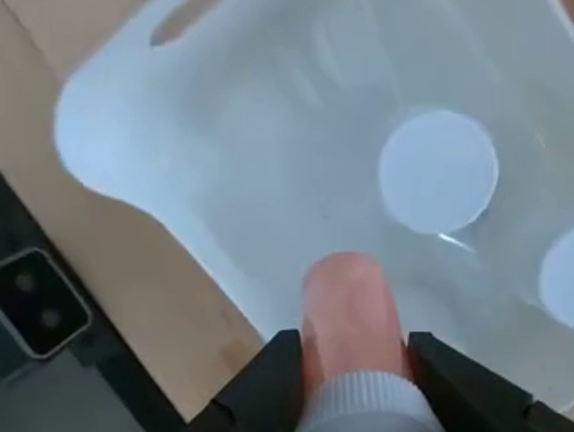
The white cap at (438, 155) is the target. Which way does the shallow translucent white plastic basket at (226, 123) have to move in the image to reach it, right or left?
(1) left
(2) right
-> (2)
Is the white cap at (438, 155) skinnier than 70 mm?
(1) Yes
(2) No
-> (1)
The white cap at (438, 155) is the target. Does the shallow translucent white plastic basket at (226, 123) need to go farther from the camera or closer to it to reach it? Pick one.
(1) farther
(2) closer
-> (2)
